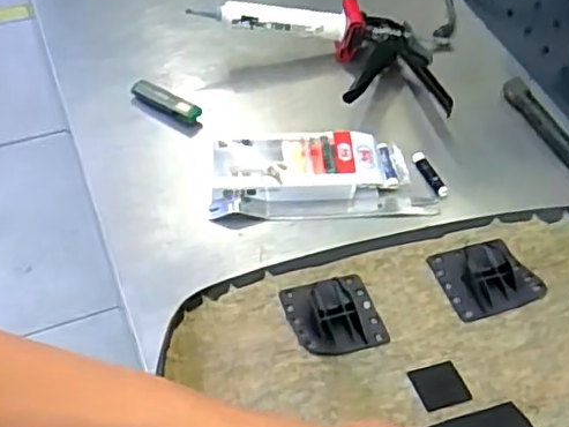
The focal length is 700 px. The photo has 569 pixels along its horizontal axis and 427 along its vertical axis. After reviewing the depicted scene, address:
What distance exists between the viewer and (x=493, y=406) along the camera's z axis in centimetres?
53.8

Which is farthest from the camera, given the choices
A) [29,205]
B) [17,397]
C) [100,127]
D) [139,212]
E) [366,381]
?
[29,205]

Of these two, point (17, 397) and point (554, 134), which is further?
point (554, 134)

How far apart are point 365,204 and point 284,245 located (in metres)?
0.093

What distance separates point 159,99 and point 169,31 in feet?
0.441

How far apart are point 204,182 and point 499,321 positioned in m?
0.308

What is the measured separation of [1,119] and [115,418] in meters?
1.598

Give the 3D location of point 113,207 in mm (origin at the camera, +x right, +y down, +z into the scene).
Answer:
(-169, -6, 690)

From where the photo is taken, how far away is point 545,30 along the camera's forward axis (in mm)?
756

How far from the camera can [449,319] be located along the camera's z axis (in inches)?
23.96

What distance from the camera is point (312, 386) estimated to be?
0.531m

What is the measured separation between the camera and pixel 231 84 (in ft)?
2.630

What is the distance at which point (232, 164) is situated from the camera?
717mm

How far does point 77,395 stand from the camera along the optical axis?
0.327 meters

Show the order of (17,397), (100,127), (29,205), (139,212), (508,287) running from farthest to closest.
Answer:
(29,205)
(100,127)
(139,212)
(508,287)
(17,397)

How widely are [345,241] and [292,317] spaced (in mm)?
101

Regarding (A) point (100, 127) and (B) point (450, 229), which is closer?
(B) point (450, 229)

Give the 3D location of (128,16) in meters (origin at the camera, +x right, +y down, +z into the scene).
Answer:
(-0.187, -0.236, 0.836)

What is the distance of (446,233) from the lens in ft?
2.204

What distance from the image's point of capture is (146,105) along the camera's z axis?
748mm

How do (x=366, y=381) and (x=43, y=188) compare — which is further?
(x=43, y=188)

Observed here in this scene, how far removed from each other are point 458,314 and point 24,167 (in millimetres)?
1384

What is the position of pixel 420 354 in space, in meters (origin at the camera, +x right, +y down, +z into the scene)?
(0.114, 0.119, 0.584)
